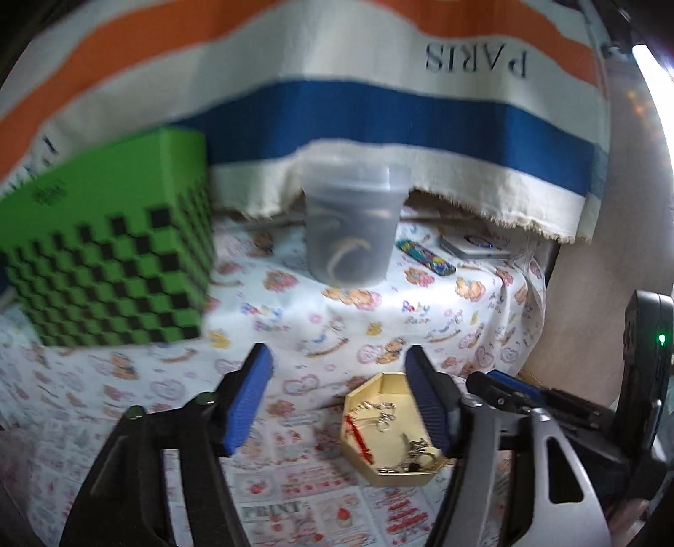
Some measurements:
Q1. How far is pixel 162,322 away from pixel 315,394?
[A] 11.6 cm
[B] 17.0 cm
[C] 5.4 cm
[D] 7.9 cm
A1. B

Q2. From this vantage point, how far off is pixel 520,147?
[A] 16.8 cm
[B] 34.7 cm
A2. A

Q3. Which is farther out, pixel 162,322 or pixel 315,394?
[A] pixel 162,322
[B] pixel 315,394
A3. B

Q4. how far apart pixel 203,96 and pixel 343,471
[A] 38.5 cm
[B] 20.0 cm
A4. A

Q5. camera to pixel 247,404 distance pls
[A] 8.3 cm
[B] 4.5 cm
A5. A

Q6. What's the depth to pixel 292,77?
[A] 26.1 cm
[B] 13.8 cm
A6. B

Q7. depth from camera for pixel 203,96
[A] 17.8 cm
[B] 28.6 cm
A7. A

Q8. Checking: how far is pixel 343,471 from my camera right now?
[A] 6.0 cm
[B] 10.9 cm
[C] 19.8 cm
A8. C

